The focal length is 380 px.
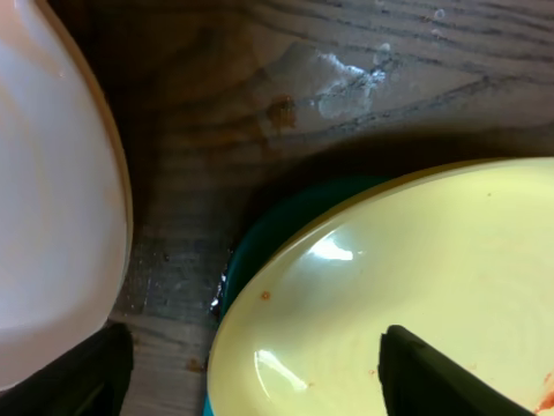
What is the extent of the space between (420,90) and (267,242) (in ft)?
0.245

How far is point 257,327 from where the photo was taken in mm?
141

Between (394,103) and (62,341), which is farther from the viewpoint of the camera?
(62,341)

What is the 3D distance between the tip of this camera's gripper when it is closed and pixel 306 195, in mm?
54

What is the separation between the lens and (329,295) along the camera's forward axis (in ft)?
0.460

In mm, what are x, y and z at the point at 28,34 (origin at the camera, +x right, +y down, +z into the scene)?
(-80, -56, 115)

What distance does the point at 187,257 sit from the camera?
156 mm

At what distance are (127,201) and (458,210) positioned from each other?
4.46 inches

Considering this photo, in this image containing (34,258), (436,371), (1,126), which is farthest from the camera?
(34,258)

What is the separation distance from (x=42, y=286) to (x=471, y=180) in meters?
0.169

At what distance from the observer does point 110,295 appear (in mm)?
144

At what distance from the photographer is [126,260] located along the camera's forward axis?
5.21 inches

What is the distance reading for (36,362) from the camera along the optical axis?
6.08 inches

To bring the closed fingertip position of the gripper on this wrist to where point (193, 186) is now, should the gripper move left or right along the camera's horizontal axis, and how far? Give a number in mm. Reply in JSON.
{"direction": "left", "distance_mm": 27}

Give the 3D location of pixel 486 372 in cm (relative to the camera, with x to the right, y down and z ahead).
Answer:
(8.9, 7.0, 16.4)

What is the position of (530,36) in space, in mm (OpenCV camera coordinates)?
(82, -56, 125)

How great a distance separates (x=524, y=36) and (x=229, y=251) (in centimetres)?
12.8

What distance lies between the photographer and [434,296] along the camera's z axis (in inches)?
5.72

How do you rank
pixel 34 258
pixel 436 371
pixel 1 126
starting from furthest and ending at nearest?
pixel 34 258, pixel 1 126, pixel 436 371

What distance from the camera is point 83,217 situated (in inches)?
5.54

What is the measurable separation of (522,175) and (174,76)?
116 mm

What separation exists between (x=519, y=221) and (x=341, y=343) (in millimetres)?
78

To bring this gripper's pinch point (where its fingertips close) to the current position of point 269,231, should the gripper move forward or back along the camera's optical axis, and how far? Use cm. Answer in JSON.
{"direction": "forward", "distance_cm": 3.9}

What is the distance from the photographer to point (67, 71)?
0.119 meters

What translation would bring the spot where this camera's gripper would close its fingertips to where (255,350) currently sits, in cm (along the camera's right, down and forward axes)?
(-0.3, 2.2, 5.1)

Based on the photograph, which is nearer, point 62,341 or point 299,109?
point 299,109

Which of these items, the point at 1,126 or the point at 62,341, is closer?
the point at 1,126
